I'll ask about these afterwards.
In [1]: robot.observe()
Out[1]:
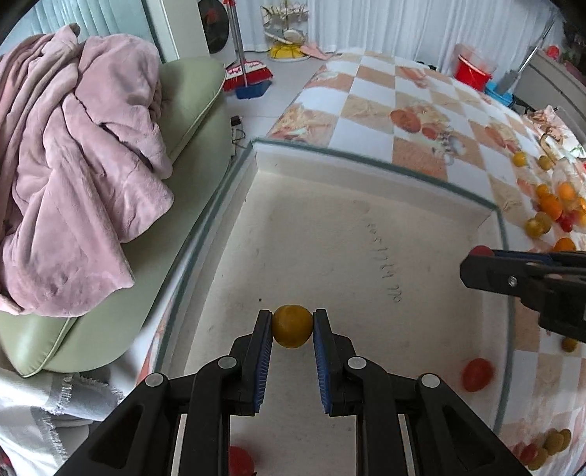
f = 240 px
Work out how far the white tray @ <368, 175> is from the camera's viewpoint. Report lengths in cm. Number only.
17.0
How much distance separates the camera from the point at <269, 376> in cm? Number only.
12.4
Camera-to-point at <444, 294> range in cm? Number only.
14.5
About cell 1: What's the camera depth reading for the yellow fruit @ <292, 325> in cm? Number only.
10.9
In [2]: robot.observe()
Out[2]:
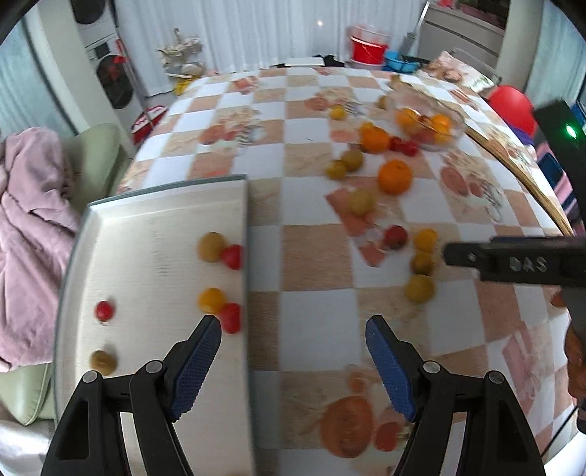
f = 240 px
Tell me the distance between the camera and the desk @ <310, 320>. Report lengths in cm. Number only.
18.5
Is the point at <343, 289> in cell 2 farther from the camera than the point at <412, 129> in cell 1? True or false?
False.
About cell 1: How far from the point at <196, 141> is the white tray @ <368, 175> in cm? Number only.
57.8
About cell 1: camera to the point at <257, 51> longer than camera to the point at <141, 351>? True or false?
True.
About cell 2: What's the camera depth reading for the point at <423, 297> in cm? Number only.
17.1
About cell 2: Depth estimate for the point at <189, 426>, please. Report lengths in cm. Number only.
13.5
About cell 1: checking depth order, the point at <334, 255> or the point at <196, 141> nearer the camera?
point at <334, 255>
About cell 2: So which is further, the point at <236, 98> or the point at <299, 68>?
point at <299, 68>
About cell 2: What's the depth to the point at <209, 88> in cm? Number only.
43.1
